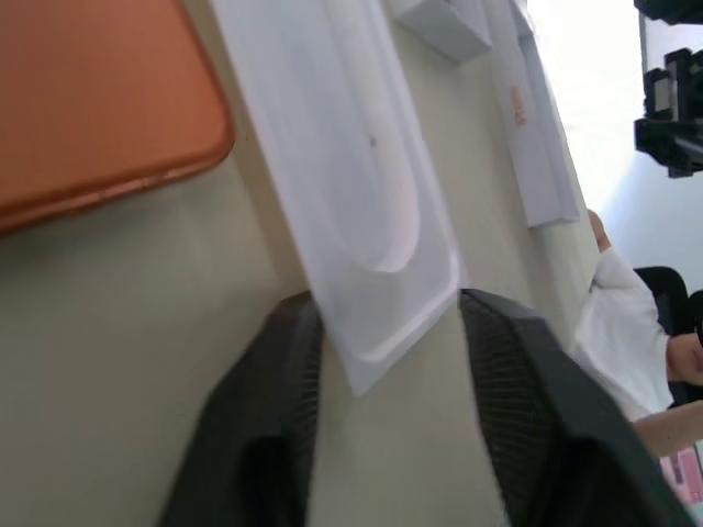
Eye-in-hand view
Operator: Is the camera more than 10 cm away from point (135, 365)?
Robot: no
Operator: Estimate how far from the lens point (301, 226) is.
Robot: approximately 10.4 cm
Operator: What is the Euclidean distance between point (511, 220) and point (135, 365)?
Robot: approximately 26.1 cm
Operator: does point (511, 220) exceed 10 cm in distance from the camera
Robot: yes
Operator: Where along the depth axis is point (189, 55), counting from the camera?
Robot: approximately 7.8 cm
Operator: Point (240, 299) and point (82, 331): which one is nearer to the camera?
Robot: point (82, 331)
Operator: Tell me the distance from the viewpoint to point (187, 271).
Robot: approximately 8.5 cm
